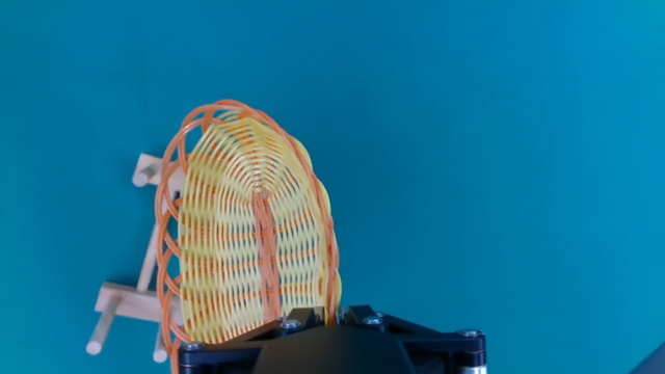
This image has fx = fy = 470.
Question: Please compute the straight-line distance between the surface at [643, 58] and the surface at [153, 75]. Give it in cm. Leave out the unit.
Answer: 55.4

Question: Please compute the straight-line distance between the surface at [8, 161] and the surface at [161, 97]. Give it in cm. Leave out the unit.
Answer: 12.8

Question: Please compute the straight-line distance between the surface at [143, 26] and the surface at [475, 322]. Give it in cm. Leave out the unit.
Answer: 44.1

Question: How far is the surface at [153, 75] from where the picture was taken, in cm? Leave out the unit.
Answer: 40.0

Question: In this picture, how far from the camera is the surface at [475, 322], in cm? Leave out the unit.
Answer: 52.0

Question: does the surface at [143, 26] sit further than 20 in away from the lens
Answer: Nope.

